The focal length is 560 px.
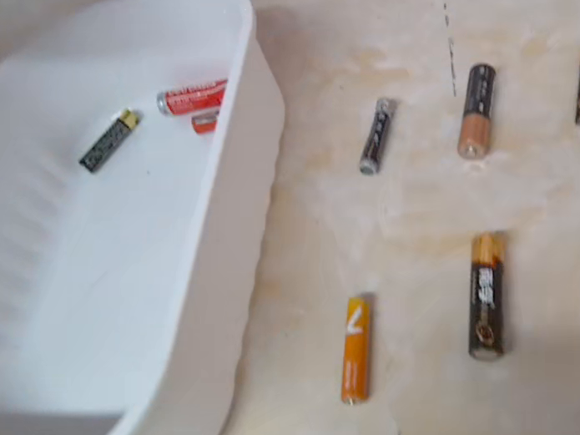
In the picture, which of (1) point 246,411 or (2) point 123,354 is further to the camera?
(2) point 123,354

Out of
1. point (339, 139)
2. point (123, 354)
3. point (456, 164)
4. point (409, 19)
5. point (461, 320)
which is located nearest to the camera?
point (461, 320)

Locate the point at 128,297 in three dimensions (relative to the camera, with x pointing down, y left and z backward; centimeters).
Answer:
(4.0, 8.2, -31.5)

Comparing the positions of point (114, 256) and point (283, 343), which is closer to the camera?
point (283, 343)

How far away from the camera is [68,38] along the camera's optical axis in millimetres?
365

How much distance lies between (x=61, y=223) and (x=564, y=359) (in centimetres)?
29.5

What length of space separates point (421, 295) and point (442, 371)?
36mm

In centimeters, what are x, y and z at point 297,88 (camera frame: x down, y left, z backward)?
(-7.3, -0.8, -35.4)

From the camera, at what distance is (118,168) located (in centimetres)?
37.4

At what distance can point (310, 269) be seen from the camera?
0.279m

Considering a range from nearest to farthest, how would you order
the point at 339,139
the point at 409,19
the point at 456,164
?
the point at 456,164, the point at 339,139, the point at 409,19

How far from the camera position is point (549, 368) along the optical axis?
20.5 centimetres

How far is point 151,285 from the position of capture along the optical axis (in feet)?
1.027

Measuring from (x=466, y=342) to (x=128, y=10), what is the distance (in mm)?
254

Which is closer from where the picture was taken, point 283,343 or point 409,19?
point 283,343

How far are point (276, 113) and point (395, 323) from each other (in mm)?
135

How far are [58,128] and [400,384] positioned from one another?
0.273 meters

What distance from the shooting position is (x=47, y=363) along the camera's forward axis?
1.028 ft

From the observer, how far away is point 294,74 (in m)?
0.362

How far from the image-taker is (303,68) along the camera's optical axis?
361mm

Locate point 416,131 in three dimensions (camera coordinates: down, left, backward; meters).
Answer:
(-0.043, -0.069, -0.298)

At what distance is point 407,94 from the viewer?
0.315 m

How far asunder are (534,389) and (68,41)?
1.038 feet
